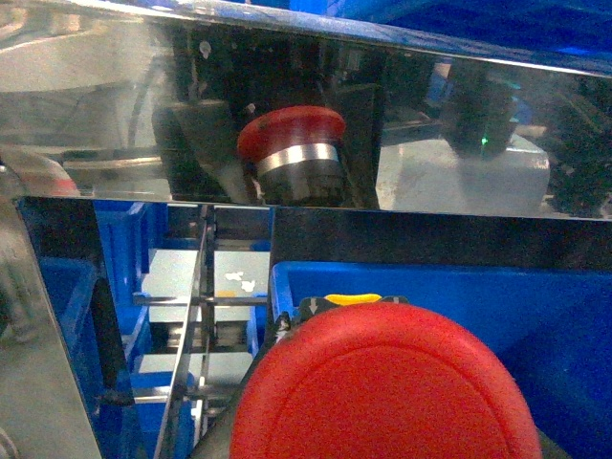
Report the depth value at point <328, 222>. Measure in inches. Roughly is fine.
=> Depth: 16 in.
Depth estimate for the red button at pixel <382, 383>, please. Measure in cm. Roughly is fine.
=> Roughly 6 cm from the viewpoint.
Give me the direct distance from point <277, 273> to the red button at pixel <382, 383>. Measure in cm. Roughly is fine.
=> About 34 cm.
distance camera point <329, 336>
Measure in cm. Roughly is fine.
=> Approximately 6 cm.
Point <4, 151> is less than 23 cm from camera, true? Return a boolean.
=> True
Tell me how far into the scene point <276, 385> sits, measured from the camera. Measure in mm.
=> It's roughly 60 mm from the lens.
